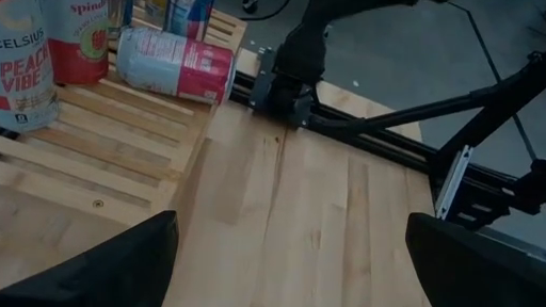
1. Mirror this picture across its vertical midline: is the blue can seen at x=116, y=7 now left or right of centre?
Right
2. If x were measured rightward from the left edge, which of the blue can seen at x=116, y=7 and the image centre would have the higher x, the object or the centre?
The centre
